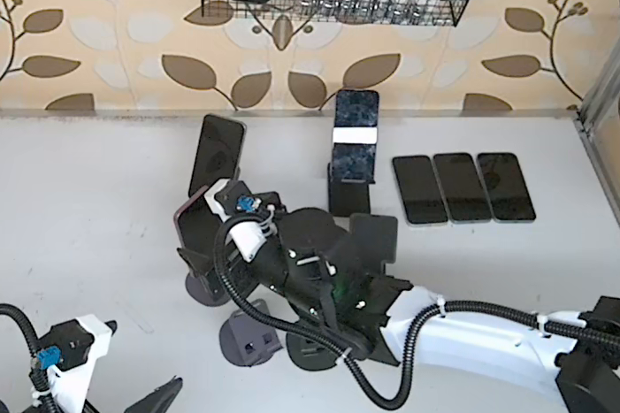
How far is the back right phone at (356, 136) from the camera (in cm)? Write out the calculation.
Opposite edges: (353, 184), (359, 88)
Real size ≈ 15.4 cm
Apparent size = √((359 − 353)² + (184 − 88)²) = 96 px
Focal length ≈ 650 px
Distance = focal length × real size ÷ apparent size = 650 × 15.4 ÷ 96 = 104.3 cm
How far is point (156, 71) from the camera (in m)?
1.197
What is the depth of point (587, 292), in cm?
99.1
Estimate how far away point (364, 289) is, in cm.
68.2
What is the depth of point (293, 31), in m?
1.129
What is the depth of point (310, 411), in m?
0.895
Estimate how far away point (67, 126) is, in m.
1.223
